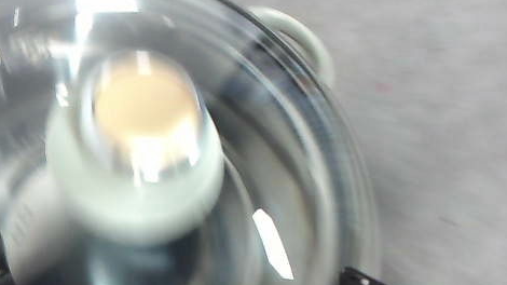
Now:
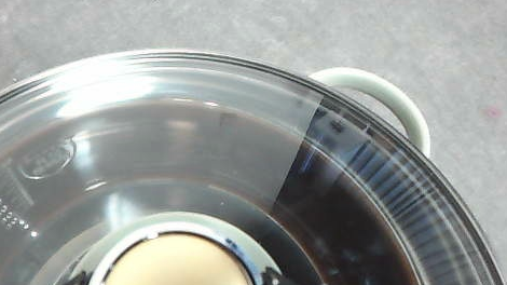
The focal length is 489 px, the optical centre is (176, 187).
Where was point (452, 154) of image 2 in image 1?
[350, 115]
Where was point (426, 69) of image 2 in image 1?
[334, 47]
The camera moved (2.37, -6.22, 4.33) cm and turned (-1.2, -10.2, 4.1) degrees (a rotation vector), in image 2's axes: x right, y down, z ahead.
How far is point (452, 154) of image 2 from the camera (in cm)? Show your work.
In image 1: (350, 115)
Lens distortion: small
With the camera's turn undone = (350, 115) rotated by (1.2, 10.2, -4.1) degrees = (450, 81)
Disparity in y = 81 - 154 = -73 px
Pixels from centre = 81 - 187 = -106 px
Depth = (focal length * move down - pixels from centre * move ahead) / disparity = (489 * (-6.22) - (-106) * 4.33) / (-73) = (-3041.58 - (-458.98)) / (-73) = -2582.6 / (-73) = 35.4 cm
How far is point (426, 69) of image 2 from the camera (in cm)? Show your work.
In image 1: (334, 47)
Lens distortion: small
With the camera's turn undone = (334, 47) rotated by (1.2, 10.2, -4.1) degrees = (426, 9)
Disparity in y = 9 - 69 = -60 px
Pixels from centre = 9 - 187 = -178 px
Depth = (focal length * move down - pixels from centre * move ahead) / disparity = (489 * (-6.22) - (-178) * 4.33) / (-60) = (-3041.58 - (-770.74)) / (-60) = -2270.84 / (-60) = 37.8 cm
